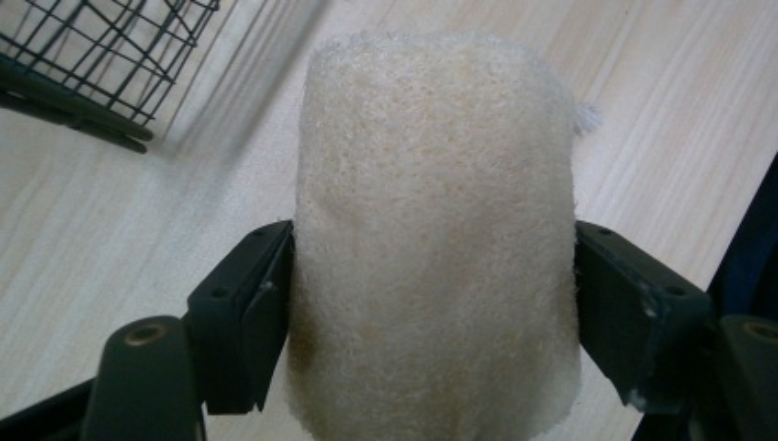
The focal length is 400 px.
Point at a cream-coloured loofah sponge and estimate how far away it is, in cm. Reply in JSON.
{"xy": [437, 239], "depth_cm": 7.2}
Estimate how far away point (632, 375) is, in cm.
6.9
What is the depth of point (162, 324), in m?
0.065
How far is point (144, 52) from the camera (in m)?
0.120
